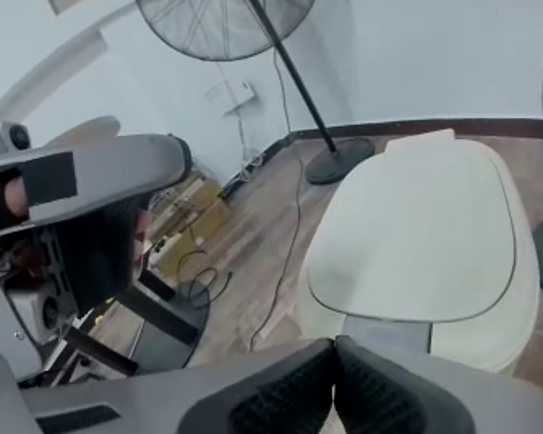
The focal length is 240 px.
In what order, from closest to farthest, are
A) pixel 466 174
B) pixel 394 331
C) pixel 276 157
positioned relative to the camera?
pixel 394 331 → pixel 466 174 → pixel 276 157

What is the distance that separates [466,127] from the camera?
826mm

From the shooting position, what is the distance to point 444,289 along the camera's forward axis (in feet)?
0.489

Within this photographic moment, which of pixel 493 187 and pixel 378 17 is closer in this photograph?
pixel 493 187

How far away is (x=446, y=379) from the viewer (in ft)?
0.177

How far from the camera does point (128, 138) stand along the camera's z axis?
0.113m

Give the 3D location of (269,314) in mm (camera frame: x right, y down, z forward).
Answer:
(-14, 338, 830)

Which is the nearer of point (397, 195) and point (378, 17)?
point (397, 195)

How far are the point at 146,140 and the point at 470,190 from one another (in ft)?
0.872

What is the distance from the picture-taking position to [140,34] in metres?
1.440

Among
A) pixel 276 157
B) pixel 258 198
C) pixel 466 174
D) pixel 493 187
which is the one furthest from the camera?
pixel 276 157

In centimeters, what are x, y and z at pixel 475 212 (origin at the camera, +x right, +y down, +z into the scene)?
(18.0, -0.4, 17.2)

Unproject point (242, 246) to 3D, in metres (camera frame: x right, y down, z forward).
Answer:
(-0.151, 0.153, 1.278)

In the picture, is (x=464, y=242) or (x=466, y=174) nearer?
(x=464, y=242)

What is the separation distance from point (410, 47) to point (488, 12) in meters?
0.356

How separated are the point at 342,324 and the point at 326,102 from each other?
1538mm

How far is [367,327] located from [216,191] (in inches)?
65.45

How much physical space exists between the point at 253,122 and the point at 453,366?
2.055m

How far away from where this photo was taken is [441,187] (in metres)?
0.218

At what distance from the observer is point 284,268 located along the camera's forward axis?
3.163 ft

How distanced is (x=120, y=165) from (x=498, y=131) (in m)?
1.200

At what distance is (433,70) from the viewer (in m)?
0.790

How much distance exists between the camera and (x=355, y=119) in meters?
1.363
